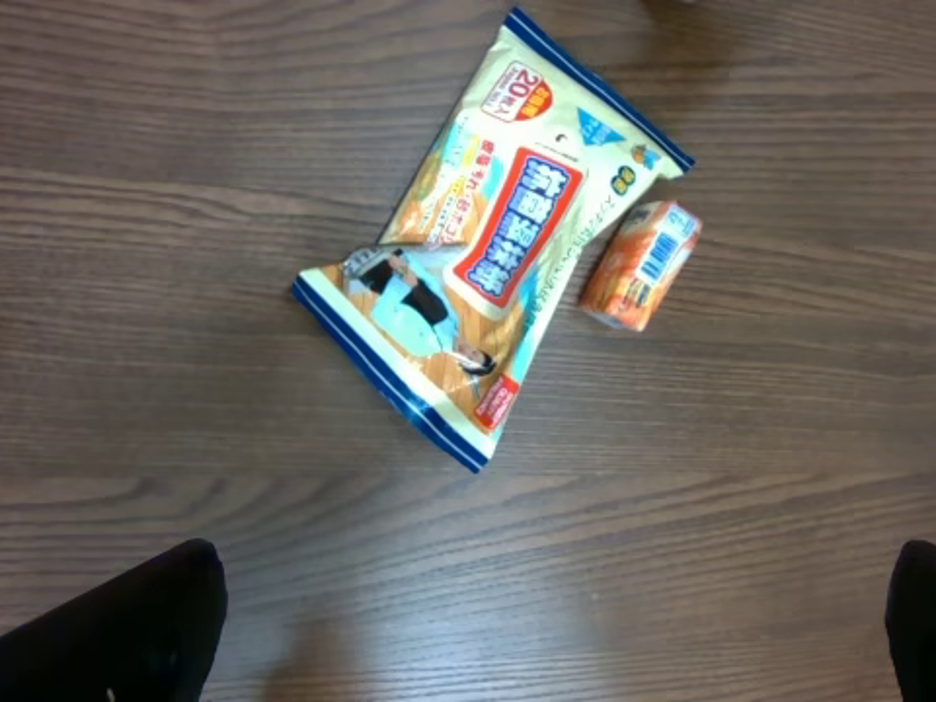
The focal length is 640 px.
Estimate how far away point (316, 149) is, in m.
0.355
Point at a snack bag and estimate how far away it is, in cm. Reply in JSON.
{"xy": [435, 303], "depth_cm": 33.5}
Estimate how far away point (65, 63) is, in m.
0.323
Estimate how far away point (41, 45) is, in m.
0.320
